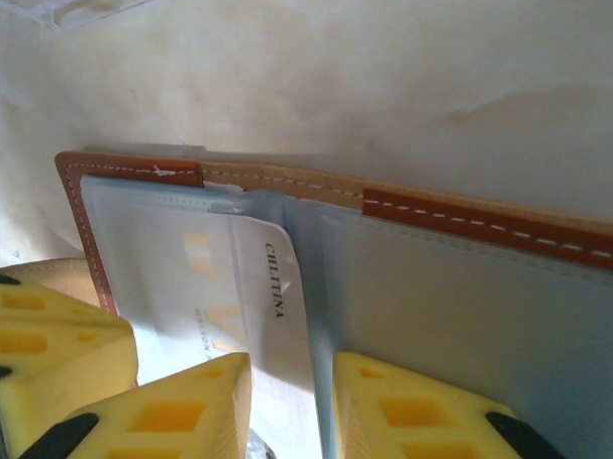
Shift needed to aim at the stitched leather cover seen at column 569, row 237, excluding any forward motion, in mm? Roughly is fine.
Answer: right: 44 millimeters / up: 43 millimeters
